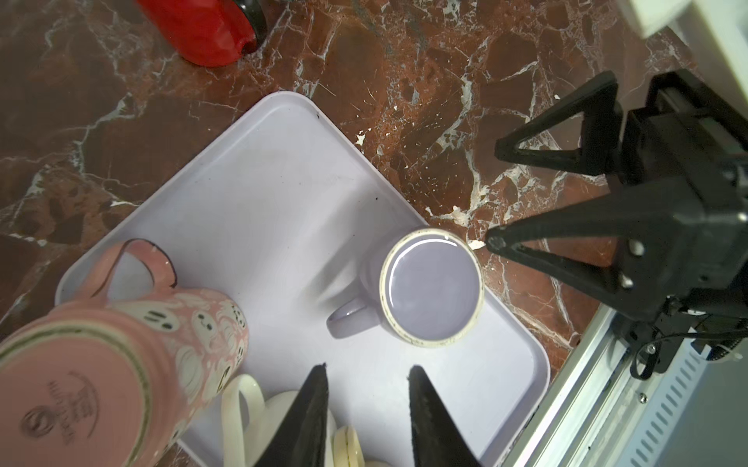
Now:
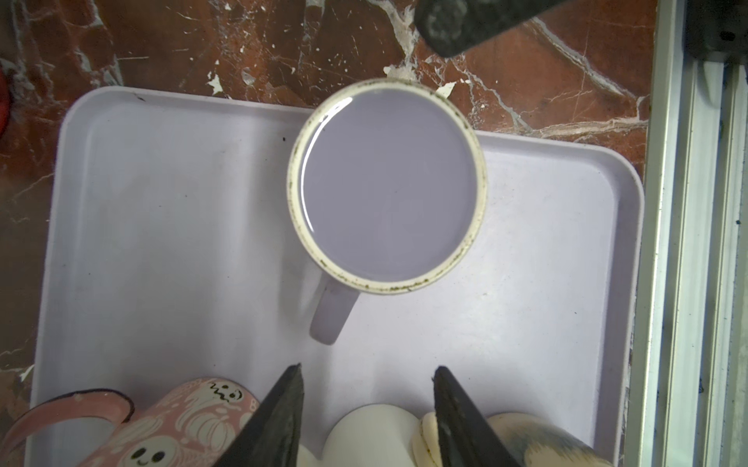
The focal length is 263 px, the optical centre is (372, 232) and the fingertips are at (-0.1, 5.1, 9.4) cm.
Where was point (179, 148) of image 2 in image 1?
[315, 155]
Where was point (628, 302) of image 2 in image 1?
[503, 449]
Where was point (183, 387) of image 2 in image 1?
[215, 293]
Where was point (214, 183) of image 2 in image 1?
[320, 189]
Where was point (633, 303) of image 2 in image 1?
[506, 452]
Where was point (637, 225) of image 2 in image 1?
[533, 405]
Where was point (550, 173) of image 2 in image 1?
[505, 336]
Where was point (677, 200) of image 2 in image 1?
[563, 408]
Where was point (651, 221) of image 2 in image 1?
[543, 410]
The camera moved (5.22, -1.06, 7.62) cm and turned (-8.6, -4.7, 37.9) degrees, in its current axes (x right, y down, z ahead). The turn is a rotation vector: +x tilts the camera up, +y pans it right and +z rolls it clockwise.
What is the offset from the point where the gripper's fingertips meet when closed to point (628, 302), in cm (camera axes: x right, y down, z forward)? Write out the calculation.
Match in image 1: (503, 449)
Lens distortion: small, but non-square pixels can throw off triangulation
Depth by eye ≈ 17.3 cm
Right of the camera ≈ 17.0 cm
Down from the camera ≈ 4.3 cm
Offset = (right, down, depth) - fingertips = (17.0, 4.3, 17.3) - (-0.1, 5.1, 9.4) = (17.1, -0.8, 7.9) cm
Would closing now pinch that exact spot? no
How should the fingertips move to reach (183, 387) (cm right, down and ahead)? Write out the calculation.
Match in image 1: (215, 293)
Lens distortion: small
With the camera's turn undone = (215, 293) rotated by (8.6, 4.7, -37.9) degrees = (300, 323)
Disparity in x = 300 - 183 = 117 px
Pixels from centre = 300 - 372 = -72 px
Depth = (focal length · move right - pixels from centre · move ahead) / disparity = (263 · 5.22 - (-72) · 7.62) / 117 = (1372.86 - (-548.64)) / 117 = 1921.5 / 117 = 16.4 cm
Right of the camera ≈ -11.8 cm
Down from the camera ≈ 9.1 cm
Offset = (right, down, depth) - fingertips = (-11.8, 9.1, 16.4) - (-0.1, 5.1, 9.4) = (-11.7, 4.0, 7.0) cm
Would closing now pinch that exact spot? no
